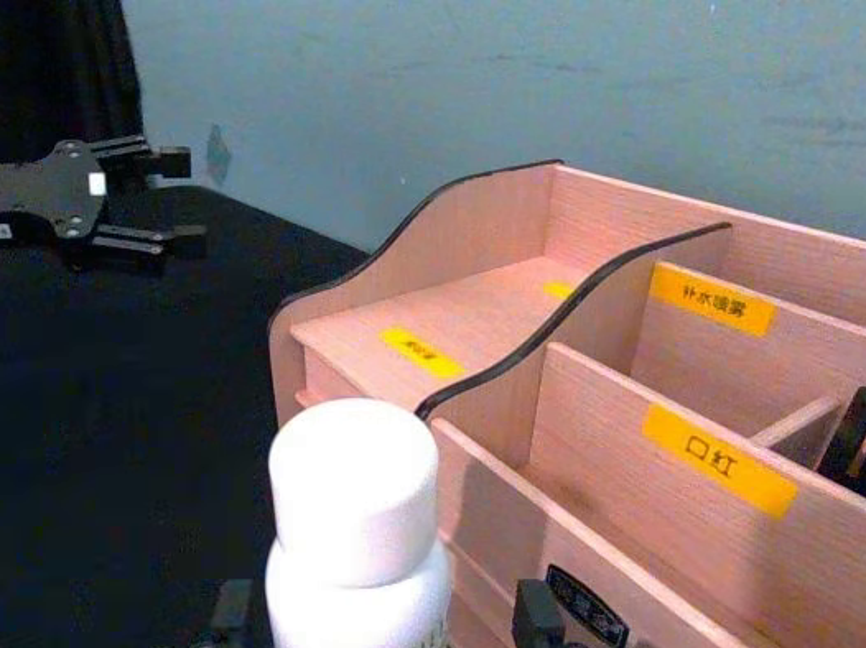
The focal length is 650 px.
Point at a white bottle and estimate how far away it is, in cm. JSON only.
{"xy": [356, 563], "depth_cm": 13.0}
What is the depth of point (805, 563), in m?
0.19
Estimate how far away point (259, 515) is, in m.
0.33
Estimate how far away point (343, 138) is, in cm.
61.6
